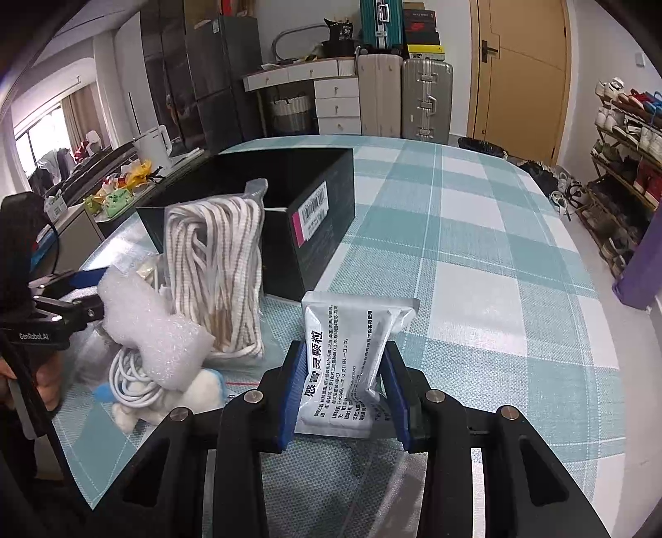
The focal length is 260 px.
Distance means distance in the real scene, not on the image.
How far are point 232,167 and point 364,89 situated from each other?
67.97 inches

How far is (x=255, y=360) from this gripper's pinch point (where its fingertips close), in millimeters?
50

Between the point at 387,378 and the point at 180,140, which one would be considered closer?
the point at 387,378

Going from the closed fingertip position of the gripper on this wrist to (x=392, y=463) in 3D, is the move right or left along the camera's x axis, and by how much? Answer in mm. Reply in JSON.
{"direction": "right", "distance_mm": 24}

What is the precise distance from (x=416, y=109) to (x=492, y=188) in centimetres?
155.5

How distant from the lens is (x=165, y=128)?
82.2 centimetres

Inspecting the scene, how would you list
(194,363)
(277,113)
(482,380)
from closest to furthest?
1. (194,363)
2. (482,380)
3. (277,113)

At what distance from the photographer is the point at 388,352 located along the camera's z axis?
106 millimetres

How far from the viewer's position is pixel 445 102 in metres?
1.27

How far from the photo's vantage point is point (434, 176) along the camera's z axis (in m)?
0.32

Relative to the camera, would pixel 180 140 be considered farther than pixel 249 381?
Yes

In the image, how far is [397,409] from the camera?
78 mm

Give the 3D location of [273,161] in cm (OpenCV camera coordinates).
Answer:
(-7.0, -12.6, 22.6)

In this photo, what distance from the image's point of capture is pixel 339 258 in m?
0.21

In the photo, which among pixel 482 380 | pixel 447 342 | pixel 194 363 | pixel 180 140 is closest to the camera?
pixel 194 363

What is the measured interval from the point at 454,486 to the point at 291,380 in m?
0.06

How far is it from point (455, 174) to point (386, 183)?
0.12m

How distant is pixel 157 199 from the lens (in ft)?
0.62

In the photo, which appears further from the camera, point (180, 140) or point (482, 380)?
point (180, 140)

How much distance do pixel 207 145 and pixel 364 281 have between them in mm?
2683

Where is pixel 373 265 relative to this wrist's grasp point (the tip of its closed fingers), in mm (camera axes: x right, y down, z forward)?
(23, -53, 73)

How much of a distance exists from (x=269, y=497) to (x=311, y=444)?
0.04 meters

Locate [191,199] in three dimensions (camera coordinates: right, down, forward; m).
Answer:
(-0.167, -0.096, 0.232)

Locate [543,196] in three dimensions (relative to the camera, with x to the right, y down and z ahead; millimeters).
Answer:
(319, -143, 292)

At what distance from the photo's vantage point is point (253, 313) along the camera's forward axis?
4.85 inches

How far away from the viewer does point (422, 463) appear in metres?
0.10

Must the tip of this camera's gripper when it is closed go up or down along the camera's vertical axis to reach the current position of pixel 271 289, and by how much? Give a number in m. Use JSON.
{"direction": "up", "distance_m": 0.034}
